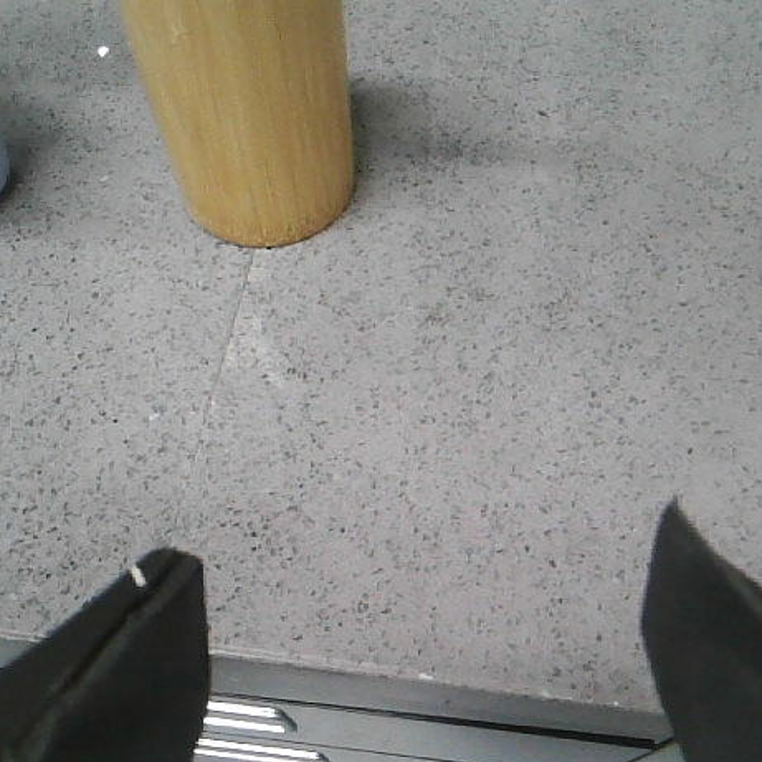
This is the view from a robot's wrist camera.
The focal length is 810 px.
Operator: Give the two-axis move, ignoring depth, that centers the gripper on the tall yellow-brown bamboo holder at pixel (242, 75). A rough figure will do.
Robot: left: 6 cm / up: 7 cm
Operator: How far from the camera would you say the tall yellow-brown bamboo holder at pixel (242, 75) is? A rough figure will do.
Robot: roughly 28 cm
